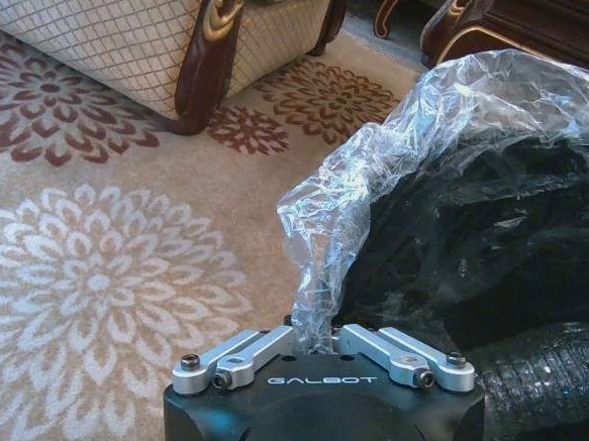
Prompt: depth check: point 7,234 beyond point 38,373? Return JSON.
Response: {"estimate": true}

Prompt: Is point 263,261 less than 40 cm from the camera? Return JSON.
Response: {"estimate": false}

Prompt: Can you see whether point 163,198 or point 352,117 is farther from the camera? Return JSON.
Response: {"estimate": "point 352,117"}

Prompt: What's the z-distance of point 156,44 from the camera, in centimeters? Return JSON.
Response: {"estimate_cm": 77.4}

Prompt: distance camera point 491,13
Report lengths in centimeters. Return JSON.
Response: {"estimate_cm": 67.6}

